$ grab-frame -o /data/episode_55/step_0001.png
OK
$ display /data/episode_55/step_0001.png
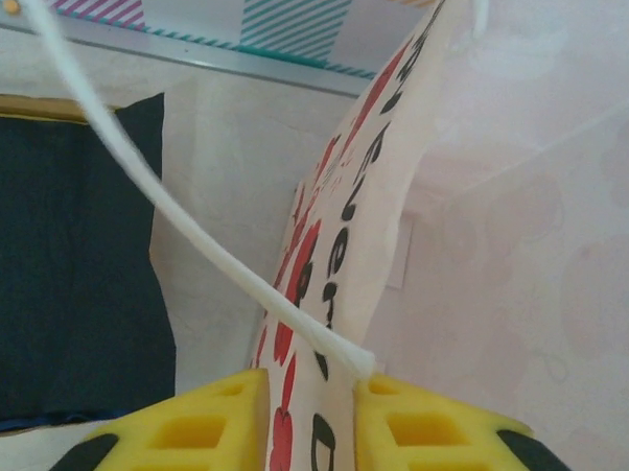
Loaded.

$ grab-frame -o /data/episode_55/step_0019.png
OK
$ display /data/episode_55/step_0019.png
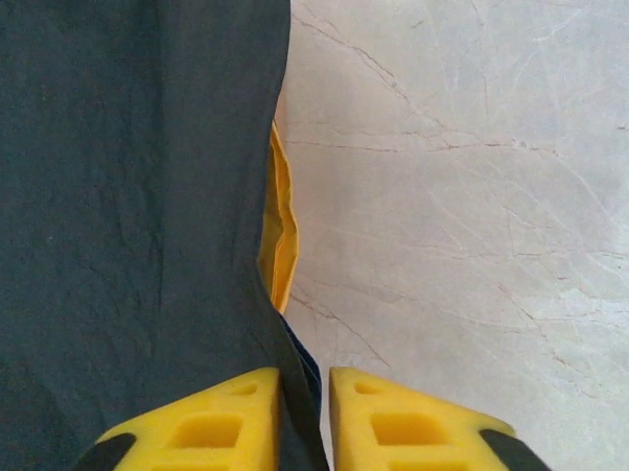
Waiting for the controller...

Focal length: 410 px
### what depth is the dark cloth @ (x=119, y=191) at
0.149 metres

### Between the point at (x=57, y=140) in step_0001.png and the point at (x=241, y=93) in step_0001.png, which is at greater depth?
The point at (x=241, y=93) in step_0001.png

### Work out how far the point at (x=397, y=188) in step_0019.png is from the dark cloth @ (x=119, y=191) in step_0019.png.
0.106 metres

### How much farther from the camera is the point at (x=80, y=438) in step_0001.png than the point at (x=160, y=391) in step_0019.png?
0.136 metres

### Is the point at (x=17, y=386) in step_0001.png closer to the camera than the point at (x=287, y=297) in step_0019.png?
No

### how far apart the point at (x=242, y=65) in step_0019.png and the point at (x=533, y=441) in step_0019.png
0.166 metres

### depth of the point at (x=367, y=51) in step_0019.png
0.166 metres

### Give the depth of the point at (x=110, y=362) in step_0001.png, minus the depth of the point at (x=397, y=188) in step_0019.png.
0.069 metres

